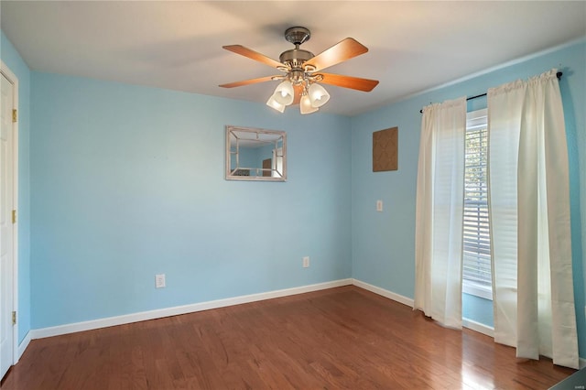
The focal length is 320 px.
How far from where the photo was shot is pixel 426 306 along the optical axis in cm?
311

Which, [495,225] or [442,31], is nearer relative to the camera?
[442,31]

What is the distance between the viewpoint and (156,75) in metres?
2.77

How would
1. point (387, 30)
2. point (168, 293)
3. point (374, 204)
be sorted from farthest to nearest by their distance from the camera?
point (374, 204), point (168, 293), point (387, 30)

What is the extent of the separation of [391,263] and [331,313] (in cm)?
97

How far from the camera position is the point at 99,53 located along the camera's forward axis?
2338 millimetres

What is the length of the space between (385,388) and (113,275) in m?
2.48

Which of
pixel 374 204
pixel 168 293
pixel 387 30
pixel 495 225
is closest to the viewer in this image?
pixel 387 30

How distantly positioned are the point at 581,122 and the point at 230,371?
2982mm

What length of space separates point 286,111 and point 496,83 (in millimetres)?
2131

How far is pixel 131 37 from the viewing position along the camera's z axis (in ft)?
6.86

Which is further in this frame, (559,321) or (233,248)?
(233,248)

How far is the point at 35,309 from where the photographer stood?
266cm

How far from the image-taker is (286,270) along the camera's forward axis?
3.82 meters

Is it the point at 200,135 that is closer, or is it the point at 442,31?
the point at 442,31

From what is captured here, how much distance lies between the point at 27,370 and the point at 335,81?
291cm

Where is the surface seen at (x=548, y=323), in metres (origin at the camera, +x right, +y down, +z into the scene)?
(1.88, 0.94, 2.32)

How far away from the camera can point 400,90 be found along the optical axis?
3207 mm

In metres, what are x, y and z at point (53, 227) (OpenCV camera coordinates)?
(-2.06, 0.28, 2.72)

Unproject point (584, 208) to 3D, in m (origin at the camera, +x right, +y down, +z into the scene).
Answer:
(2.00, 0.09, 2.17)

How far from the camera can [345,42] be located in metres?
1.57

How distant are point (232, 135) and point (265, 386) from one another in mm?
2411

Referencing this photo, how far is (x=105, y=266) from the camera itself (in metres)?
2.90
